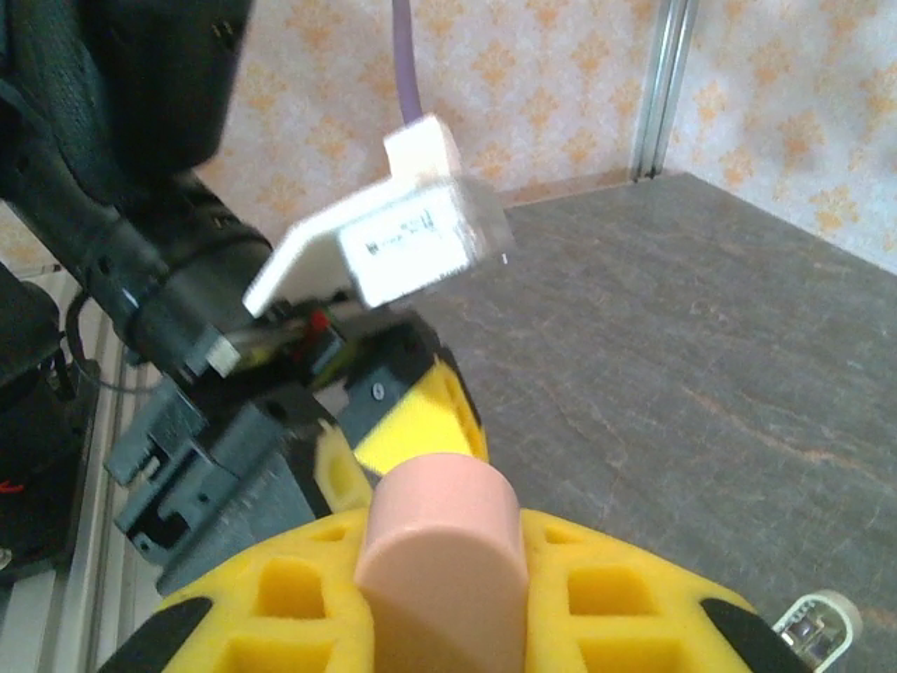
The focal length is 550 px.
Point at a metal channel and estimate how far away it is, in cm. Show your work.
Pixel: (683, 24)
Endpoints: (646, 86), (679, 93)
Apparent size = sqrt((679 - 646)^2 + (93 - 86)^2) = 34 px
Real size: about 4.8 cm
Distance = focal length * real size / apparent size = 550 * 4.8 / 34 = 77.6 cm
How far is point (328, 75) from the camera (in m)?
0.613
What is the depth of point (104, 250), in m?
0.176
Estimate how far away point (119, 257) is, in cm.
17.5
